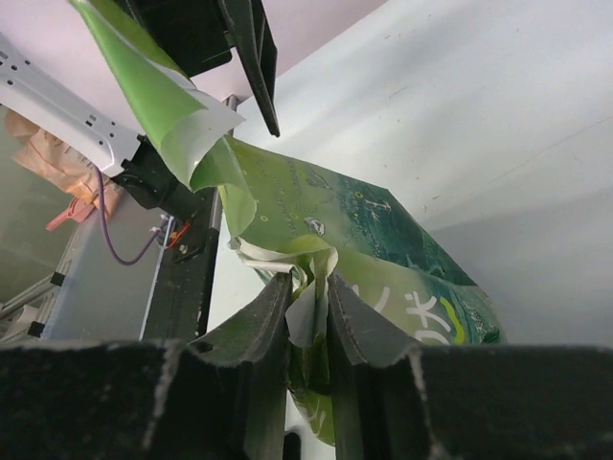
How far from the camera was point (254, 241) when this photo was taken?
0.542ft

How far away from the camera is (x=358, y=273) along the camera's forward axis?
158 millimetres

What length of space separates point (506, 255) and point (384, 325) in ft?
0.847

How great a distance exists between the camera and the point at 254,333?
8.3 cm

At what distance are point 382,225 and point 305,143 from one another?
350 millimetres

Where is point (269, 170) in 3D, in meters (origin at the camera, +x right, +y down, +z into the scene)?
(-0.024, -0.037, 0.222)

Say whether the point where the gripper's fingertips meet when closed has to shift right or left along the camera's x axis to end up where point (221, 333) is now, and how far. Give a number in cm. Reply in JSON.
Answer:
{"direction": "left", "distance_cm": 1.9}

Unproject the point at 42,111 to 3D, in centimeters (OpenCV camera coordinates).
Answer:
(-32.8, -14.8, 45.3)

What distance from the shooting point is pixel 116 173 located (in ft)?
1.720

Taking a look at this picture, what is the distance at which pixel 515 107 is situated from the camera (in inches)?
14.61

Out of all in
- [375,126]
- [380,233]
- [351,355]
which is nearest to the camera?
[351,355]

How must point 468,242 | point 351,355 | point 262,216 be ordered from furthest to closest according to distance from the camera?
point 468,242 > point 262,216 > point 351,355

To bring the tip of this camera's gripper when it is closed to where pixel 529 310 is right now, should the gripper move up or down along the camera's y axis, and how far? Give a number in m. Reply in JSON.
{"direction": "down", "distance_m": 0.040}

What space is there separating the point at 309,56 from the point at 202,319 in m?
0.516

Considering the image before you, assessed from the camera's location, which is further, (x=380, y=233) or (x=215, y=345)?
(x=380, y=233)

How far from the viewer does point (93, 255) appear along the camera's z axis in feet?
2.740

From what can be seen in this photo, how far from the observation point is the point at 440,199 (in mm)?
370

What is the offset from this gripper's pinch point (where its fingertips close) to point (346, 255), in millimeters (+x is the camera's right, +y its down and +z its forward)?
(17, -7, 16)

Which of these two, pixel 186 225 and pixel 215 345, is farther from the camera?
pixel 186 225

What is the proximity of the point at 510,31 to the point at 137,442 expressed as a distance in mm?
530

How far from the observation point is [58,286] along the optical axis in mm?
829

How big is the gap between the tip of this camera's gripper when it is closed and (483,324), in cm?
8.9

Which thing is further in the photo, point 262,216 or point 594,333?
point 594,333

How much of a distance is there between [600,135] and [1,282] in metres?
2.049

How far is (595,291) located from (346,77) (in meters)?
0.461

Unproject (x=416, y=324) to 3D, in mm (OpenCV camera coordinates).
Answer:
(43, 37, 151)

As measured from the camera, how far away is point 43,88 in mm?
450
